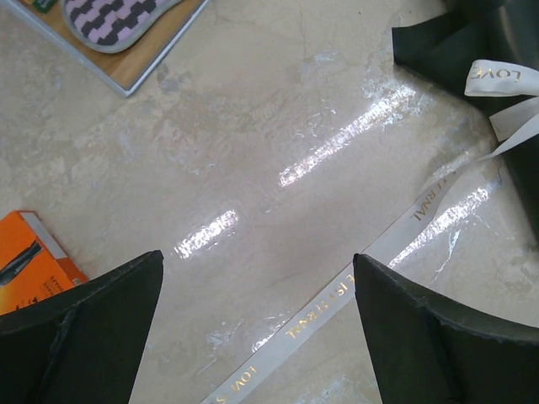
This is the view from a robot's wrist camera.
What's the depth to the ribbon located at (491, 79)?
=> That's 0.255 m.
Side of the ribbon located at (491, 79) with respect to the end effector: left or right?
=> Right!
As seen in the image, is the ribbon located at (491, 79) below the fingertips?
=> No.
